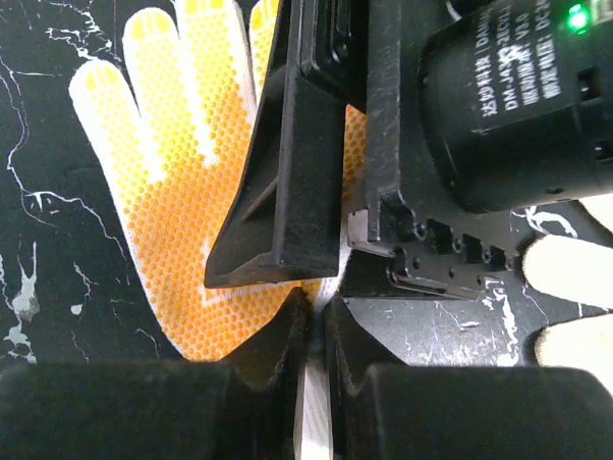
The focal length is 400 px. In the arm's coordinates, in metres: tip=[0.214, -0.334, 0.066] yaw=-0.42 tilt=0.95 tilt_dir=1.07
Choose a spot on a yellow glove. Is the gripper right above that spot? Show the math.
Yellow glove: at (170, 147)
Going straight down, the gripper lands at: (305, 293)
Offset right in the picture: about -0.065 m
Offset up in the picture: about 0.067 m
Picture right, in the arm's axes = (cos(yaw), sin(yaw)) = (cos(-0.42), sin(-0.42)) = (0.913, -0.408)
Picture up, in the arm's axes = (-sin(yaw), cos(yaw)) = (0.408, 0.913)
Move = offset right * picture right + offset up * picture up = -0.065 * (0.913, -0.408) + 0.067 * (0.408, 0.913) = (-0.032, 0.088) m
Goal = tip + move = (0.214, -0.334) + (-0.032, 0.088) = (0.182, -0.246) m
Distance to move = sqrt((-0.032)^2 + 0.088^2) = 0.094 m
Lined up (within 0.02 m)? 0.094 >= 0.02, so no
